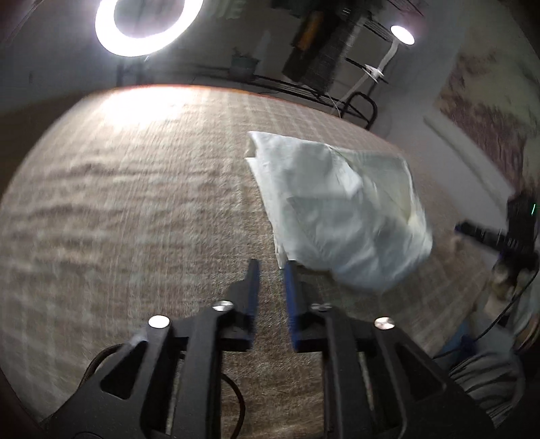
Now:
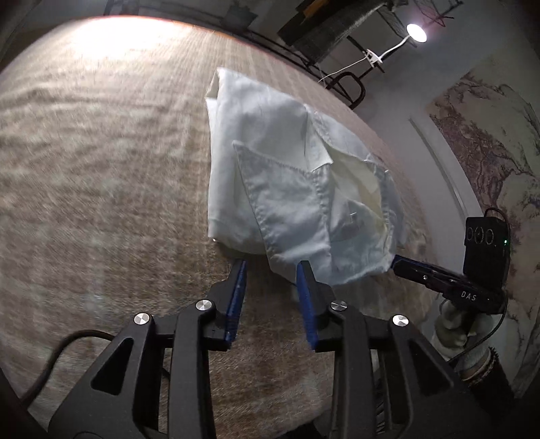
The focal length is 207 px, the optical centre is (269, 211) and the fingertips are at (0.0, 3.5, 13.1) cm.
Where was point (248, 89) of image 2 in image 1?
[281, 145]
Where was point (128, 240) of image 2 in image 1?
[214, 277]
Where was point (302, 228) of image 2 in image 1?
[352, 243]
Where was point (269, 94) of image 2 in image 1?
[298, 145]
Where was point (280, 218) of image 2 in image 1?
[334, 241]
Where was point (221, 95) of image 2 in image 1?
[262, 157]
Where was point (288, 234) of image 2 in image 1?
[342, 250]
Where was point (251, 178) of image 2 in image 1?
[306, 218]
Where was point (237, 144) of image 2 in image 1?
[289, 196]
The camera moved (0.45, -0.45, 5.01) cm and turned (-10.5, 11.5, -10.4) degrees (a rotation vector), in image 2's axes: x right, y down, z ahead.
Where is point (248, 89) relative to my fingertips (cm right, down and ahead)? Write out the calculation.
Match in image 1: (281, 145)
Lens distortion: too large to triangulate
Estimated depth ≈ 17.7 cm
Right of the camera ≈ -2.0 cm
Down from the camera ≈ -12.0 cm
Offset = (right, down, depth) - fingertips = (-2.0, -12.0, 17.7) - (0.0, 3.5, 13.1) = (-2.0, -15.5, 4.6) cm
Between the fingers? no
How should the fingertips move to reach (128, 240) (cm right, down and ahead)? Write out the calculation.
Match in image 1: (214, 277)
Lens distortion: too large to triangulate
Estimated depth ≈ 11.1 cm
Right of the camera ≈ -9.1 cm
Down from the camera ≈ 1.9 cm
Offset = (right, down, depth) - fingertips = (-9.1, 1.9, 11.1) - (0.0, 3.5, 13.1) = (-9.1, -1.6, -2.0) cm
Between the fingers? no
